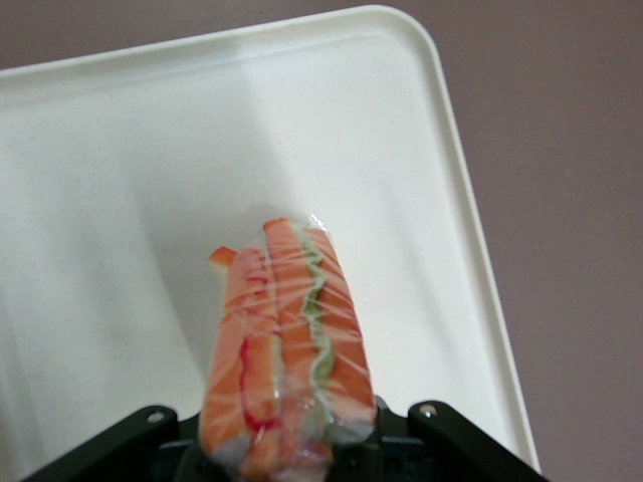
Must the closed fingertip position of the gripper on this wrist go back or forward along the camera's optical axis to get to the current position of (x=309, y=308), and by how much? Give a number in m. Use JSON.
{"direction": "back", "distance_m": 0.048}

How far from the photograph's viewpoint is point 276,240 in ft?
0.433

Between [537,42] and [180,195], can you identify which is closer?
[180,195]

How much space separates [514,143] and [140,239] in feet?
0.714

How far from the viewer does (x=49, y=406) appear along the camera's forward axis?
0.191 metres

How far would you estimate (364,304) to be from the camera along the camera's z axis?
0.213 metres

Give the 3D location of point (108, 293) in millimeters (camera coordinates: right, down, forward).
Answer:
(-111, 27, 196)

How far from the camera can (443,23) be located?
224 mm

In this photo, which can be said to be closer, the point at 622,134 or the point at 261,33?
the point at 261,33

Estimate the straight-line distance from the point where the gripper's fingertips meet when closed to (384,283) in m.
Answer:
0.079

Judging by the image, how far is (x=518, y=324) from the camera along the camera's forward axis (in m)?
0.225

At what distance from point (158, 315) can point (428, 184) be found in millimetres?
163

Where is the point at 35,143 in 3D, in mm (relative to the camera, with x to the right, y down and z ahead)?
(-147, -50, 194)

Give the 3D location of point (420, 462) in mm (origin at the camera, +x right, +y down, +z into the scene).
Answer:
(24, 55, 96)

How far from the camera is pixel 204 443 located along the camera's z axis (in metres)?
0.086

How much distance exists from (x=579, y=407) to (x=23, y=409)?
30.4 cm

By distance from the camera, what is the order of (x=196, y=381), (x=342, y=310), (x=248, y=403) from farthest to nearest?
(x=196, y=381), (x=342, y=310), (x=248, y=403)

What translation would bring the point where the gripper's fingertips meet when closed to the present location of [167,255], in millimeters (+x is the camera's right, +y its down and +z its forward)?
(-73, -46, 46)

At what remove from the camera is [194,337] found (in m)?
0.201

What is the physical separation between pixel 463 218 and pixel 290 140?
4.19 inches

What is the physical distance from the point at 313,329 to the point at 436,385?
0.145m

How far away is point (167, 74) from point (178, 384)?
0.533 ft

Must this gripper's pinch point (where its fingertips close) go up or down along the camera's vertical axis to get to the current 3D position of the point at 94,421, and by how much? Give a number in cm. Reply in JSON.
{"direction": "down", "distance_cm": 3.8}

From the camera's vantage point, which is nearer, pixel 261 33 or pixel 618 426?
pixel 261 33

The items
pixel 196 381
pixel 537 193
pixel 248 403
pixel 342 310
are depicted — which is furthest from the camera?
pixel 537 193

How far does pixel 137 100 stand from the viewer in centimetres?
20.1

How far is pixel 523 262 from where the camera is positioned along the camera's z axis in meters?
0.227
